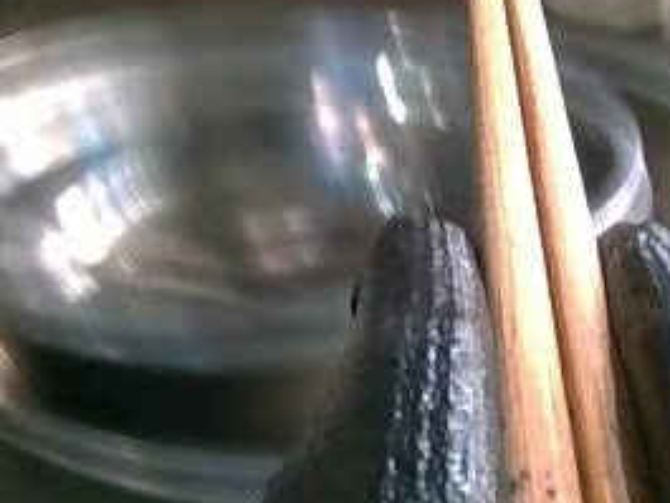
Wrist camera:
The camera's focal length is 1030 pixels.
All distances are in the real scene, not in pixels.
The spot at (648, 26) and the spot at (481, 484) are 0.389m apart.
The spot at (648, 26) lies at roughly 0.416m from the camera.
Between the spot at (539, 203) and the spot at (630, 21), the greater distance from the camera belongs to the spot at (630, 21).
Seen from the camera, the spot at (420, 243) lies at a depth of 0.085m.
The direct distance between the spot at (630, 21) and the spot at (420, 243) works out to 0.372m.
